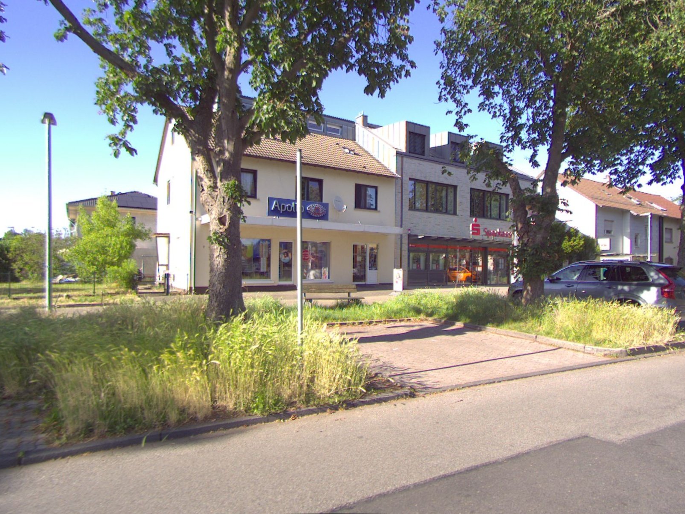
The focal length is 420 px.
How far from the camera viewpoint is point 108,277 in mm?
20233

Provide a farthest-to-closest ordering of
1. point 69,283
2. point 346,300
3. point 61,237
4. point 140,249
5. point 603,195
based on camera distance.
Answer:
point 603,195 > point 140,249 > point 61,237 > point 69,283 > point 346,300

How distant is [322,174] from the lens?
21.6 m

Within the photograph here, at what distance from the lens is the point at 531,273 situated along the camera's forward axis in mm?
10641

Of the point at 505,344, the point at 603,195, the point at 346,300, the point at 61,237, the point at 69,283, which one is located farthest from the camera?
the point at 603,195

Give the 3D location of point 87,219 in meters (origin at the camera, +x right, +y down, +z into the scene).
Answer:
(-17.27, -2.43, 28.40)

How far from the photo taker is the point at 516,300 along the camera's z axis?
35.0ft

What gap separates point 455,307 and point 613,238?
113 feet

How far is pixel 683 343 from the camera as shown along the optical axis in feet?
28.6

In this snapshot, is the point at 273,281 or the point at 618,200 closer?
the point at 273,281

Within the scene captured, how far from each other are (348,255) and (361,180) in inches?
159

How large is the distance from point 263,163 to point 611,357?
16188 millimetres

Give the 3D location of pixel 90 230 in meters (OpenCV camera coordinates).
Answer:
(-15.24, -1.55, 25.32)

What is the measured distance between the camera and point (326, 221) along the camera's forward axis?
20020mm

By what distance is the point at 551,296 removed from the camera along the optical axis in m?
10.6

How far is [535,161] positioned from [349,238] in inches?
494

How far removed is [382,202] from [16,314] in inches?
736

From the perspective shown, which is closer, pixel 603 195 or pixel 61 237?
pixel 61 237

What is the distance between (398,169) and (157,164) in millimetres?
13955

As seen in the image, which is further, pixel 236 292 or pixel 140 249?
pixel 140 249

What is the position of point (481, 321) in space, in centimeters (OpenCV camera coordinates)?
(337, 150, 1024)

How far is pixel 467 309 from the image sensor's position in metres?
11.1

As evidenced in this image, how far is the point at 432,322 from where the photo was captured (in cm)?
1064
